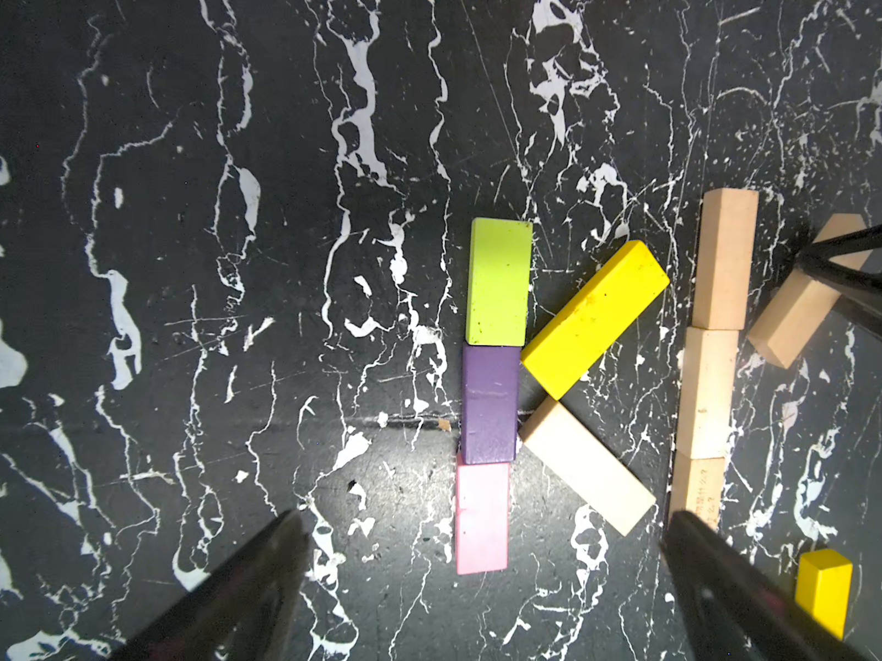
Along the viewing direction, how far away is the yellow block at 621,290? Tell me briefly.
The yellow block at 621,290 sits about 8.0 inches away.
What's the minimum gripper opening that fits around the lime-green rectangular block at 500,246? Tell me briefly.
It's about 1.2 inches across.
How long is the yellow block at 621,290? Tell me briefly.
3.5 inches, roughly.
Does the yellow block at 621,290 surpass 2.5 inches in width?
No.
Along the viewing direction, how far away is the lime-green rectangular block at 500,246? Tell me briefly.
7.4 inches from the camera.
